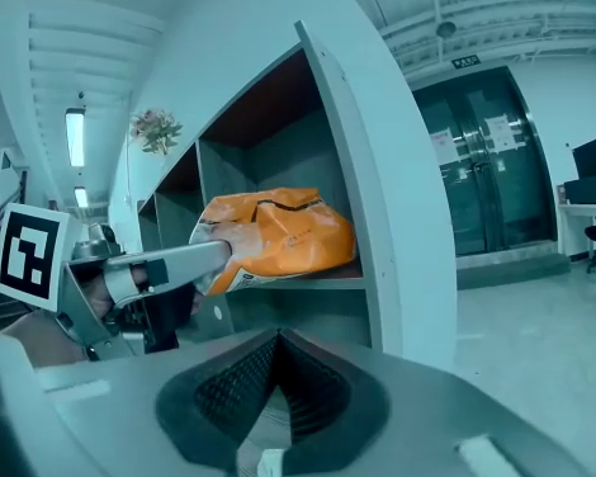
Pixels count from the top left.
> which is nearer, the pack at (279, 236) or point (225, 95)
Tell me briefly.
The pack at (279, 236).
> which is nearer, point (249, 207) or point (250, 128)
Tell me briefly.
Point (249, 207).
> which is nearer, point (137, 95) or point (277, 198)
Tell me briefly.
Point (277, 198).
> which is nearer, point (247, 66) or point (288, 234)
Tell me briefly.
Point (288, 234).
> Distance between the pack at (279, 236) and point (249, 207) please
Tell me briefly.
My estimate is 3.9 centimeters.
